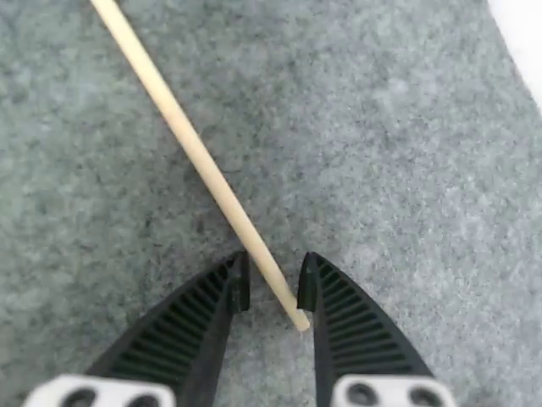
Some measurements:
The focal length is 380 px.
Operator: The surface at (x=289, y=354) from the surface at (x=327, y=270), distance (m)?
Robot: 0.047m
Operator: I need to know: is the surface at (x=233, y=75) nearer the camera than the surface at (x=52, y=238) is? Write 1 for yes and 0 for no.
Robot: 0
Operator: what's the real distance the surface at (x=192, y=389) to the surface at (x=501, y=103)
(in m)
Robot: 0.192m
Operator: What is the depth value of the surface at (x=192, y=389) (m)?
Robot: 0.083m
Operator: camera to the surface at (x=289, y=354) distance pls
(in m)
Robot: 0.148m
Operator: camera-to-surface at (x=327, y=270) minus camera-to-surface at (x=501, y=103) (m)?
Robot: -0.071m
